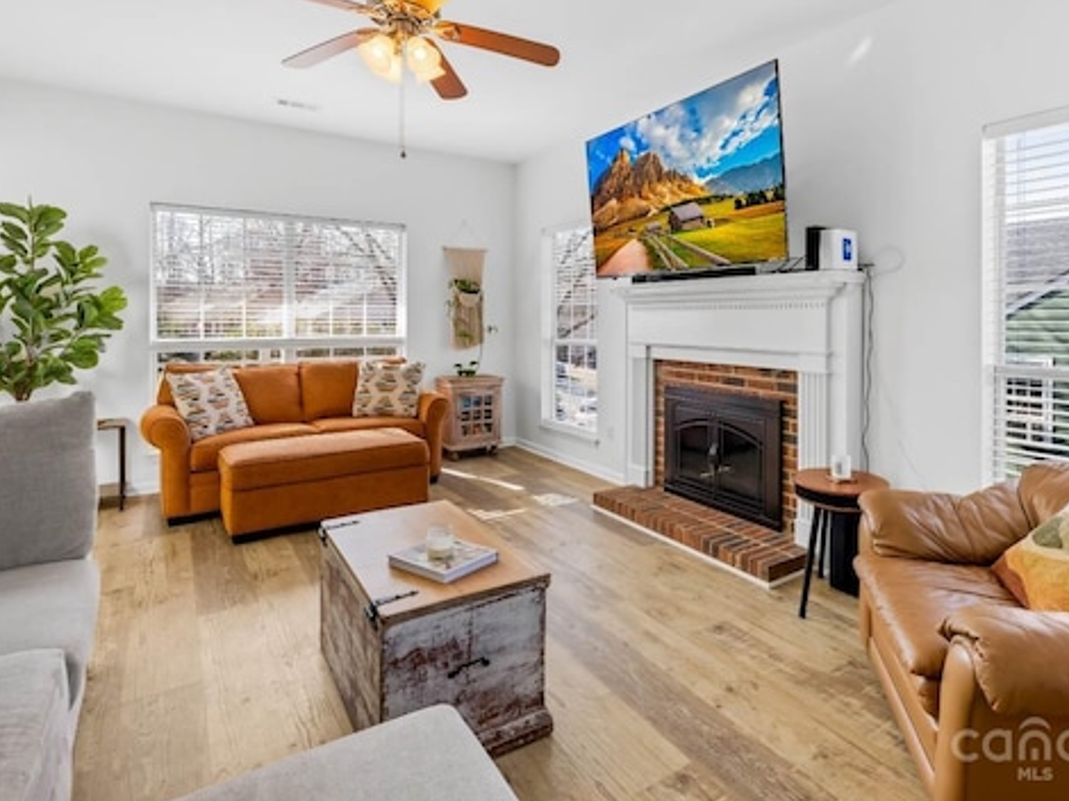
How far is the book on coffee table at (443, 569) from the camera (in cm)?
199.0
